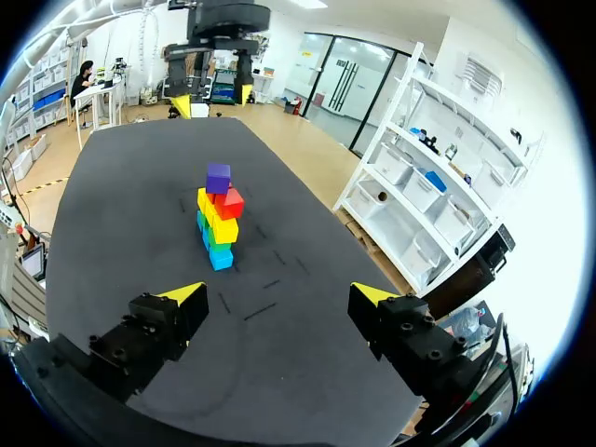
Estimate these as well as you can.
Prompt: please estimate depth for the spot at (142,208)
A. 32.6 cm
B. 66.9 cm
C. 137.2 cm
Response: A

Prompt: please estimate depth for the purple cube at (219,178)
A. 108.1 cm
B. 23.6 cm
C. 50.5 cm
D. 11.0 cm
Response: B

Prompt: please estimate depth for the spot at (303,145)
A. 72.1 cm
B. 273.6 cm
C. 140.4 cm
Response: B

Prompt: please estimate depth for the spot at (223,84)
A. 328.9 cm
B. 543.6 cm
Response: A

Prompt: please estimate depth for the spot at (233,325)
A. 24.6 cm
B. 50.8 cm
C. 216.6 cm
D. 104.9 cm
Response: A

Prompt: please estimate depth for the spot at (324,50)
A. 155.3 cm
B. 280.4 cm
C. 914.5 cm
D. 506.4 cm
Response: B

